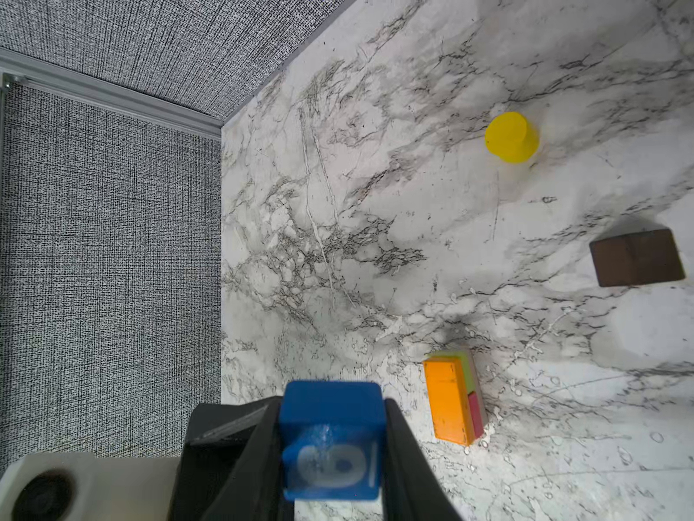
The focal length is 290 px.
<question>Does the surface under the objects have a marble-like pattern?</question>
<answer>Yes, the surface is pale with grey marble-like veins.</answer>
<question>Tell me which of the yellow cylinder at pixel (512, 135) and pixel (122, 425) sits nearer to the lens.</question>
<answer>yellow cylinder at pixel (512, 135)</answer>
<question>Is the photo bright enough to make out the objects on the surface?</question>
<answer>Yes, the scene is well lit and the objects are easy to make out.</answer>
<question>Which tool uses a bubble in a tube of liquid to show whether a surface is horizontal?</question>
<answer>A spirit level</answer>
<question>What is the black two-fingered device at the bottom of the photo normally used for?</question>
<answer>It is normally used for gripping and holding objects.</answer>
